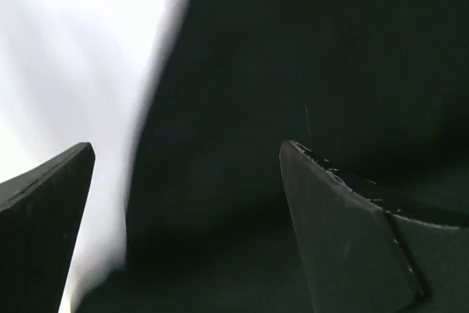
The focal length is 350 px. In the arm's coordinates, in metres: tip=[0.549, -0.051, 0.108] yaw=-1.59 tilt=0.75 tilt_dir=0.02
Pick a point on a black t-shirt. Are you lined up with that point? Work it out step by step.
Black t-shirt: pixel (301, 72)
Where the gripper would land if it went straight down: (191, 115)
Gap right in the image: about 0.073 m
Gap up in the image: about 0.029 m
Image right, in the arm's axes = (cos(yaw), sin(yaw)) = (cos(-1.59), sin(-1.59)) = (-0.019, -1.000)
Image up, in the arm's axes = (-sin(yaw), cos(yaw)) = (1.000, -0.019)
Move = gap right * image right + gap up * image up = 0.073 * (-0.019, -1.000) + 0.029 * (1.000, -0.019) = (0.028, -0.074) m
New position = tip + move = (0.549, -0.051) + (0.028, -0.074) = (0.577, -0.125) m
Length of the move = sqrt(0.028^2 + (-0.074)^2) = 0.079 m
Lined up (within 0.02 m)? 0.079 >= 0.02, so no
